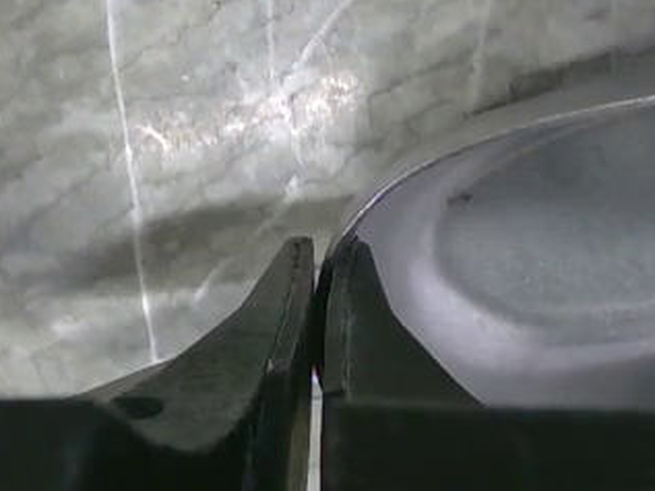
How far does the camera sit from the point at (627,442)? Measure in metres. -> Somewhere near 0.03 m.
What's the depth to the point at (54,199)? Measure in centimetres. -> Looks like 19 cm.
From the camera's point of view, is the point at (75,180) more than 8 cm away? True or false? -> True
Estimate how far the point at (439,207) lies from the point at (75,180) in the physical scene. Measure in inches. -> Somewhere around 3 in.
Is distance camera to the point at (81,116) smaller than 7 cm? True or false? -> False
